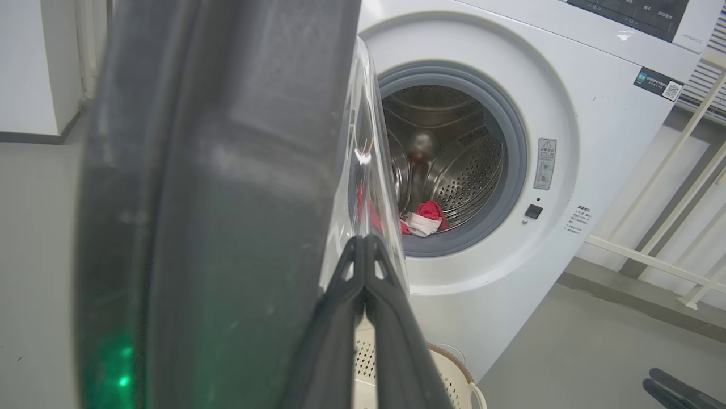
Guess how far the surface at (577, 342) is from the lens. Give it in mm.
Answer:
Somewhere near 913 millimetres.
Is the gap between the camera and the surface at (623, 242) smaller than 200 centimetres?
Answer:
yes
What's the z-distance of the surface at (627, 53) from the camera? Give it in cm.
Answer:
It's about 34.7 centimetres away.
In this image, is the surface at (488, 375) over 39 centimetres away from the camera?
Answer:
yes
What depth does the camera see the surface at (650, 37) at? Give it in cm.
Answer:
Approximately 33.5 centimetres.
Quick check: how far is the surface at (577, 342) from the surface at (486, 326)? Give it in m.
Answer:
~0.641 metres
